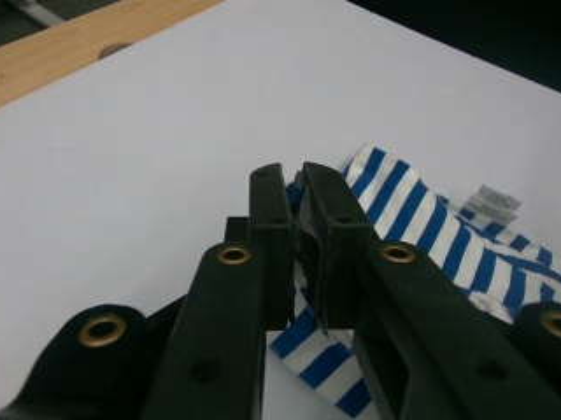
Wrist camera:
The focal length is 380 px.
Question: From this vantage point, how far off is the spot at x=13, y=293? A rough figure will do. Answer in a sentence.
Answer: The camera is 0.19 meters from the spot at x=13, y=293.

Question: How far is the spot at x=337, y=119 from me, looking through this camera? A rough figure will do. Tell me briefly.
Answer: 0.32 meters from the camera.

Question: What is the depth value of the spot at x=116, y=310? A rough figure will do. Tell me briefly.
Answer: 0.06 meters from the camera.

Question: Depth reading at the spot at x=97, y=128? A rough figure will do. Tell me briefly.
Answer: Depth: 0.27 meters.

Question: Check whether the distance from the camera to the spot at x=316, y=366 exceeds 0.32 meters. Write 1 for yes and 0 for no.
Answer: 0

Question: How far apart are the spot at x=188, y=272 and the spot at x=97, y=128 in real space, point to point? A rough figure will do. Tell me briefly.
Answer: Around 0.13 meters, point to point.

